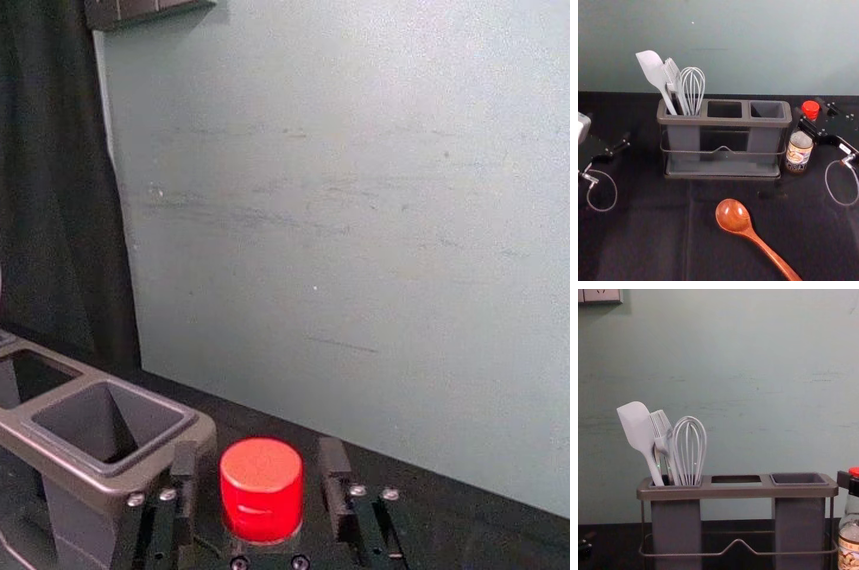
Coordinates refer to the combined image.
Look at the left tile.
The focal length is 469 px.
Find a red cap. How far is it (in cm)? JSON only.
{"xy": [260, 487], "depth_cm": 15.4}
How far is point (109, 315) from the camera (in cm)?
98.8
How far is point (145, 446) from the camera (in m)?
0.19
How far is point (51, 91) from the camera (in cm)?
84.1
